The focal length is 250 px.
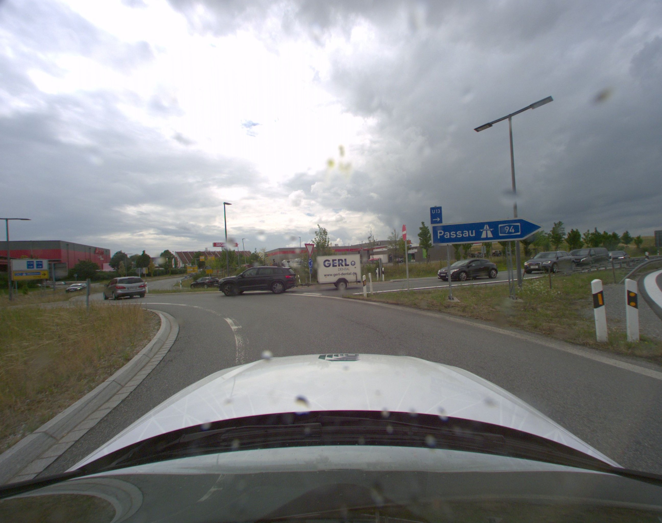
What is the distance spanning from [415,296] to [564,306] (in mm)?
4309

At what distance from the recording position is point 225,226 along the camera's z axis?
66.5 feet

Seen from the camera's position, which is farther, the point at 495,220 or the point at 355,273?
the point at 355,273

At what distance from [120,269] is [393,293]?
8697 cm

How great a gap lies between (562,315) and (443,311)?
2685mm

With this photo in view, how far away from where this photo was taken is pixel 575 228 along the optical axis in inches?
2039

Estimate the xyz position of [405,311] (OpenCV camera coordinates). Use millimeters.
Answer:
(2095, 1533, 7425)

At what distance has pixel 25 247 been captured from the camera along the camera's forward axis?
214ft

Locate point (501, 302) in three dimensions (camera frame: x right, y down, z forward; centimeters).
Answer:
(540, 136, 807)

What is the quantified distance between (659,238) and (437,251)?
6108 centimetres

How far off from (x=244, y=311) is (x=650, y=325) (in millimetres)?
9999

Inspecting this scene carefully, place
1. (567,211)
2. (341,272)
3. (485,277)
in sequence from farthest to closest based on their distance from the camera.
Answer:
(485,277), (341,272), (567,211)

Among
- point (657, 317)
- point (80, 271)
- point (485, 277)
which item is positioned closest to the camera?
point (657, 317)

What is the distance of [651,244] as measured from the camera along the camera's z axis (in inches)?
2648

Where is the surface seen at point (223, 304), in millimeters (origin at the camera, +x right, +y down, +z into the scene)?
(-4864, 1886, 10717)

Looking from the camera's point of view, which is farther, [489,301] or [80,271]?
[80,271]

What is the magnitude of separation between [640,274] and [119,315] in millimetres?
23420

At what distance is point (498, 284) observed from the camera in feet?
40.4

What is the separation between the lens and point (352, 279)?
1508 cm

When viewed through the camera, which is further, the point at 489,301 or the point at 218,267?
the point at 218,267

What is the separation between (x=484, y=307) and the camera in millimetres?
7020

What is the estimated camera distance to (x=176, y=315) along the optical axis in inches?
328

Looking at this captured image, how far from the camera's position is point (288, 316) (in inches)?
291
